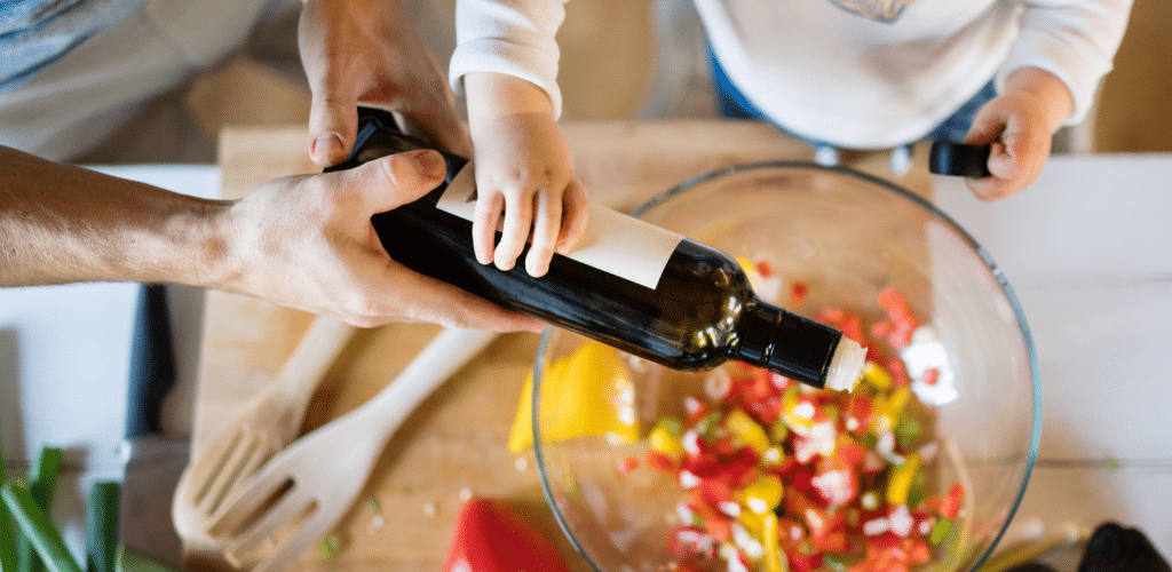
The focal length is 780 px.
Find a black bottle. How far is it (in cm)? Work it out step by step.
Pixel: (609, 301)
Opposite edges: (338, 165), (858, 376)
Apparent size = sqrt((858 - 338)**2 + (376 - 165)**2) = 561 px
Real size ~ 29.7 cm
Depth = focal length * real size / apparent size = 780 * 29.7 / 561 = 41.3 cm
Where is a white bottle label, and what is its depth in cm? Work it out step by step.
Pixel: (598, 240)
Opposite edges: (445, 191), (671, 256)
Apparent size = sqrt((671 - 445)**2 + (256 - 191)**2) = 235 px
Real size ~ 11.9 cm
Depth = focal length * real size / apparent size = 780 * 11.9 / 235 = 39.5 cm
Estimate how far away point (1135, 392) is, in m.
0.60
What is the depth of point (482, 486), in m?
0.59
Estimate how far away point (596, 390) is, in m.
0.58
